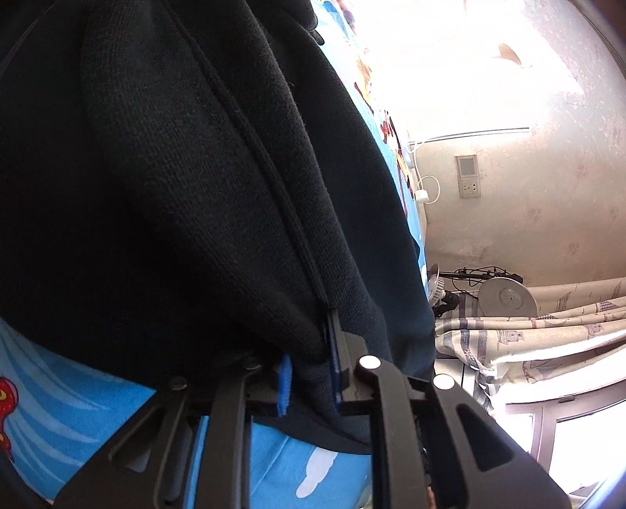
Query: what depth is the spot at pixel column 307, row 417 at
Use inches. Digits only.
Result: 5.2
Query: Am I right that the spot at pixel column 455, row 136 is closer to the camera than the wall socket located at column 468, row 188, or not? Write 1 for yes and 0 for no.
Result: 1
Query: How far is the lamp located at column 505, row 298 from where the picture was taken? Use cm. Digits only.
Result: 73.1
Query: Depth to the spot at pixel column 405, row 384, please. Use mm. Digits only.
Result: 64
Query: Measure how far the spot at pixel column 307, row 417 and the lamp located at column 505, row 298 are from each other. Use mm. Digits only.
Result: 984
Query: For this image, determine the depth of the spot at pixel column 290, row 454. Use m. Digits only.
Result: 0.133
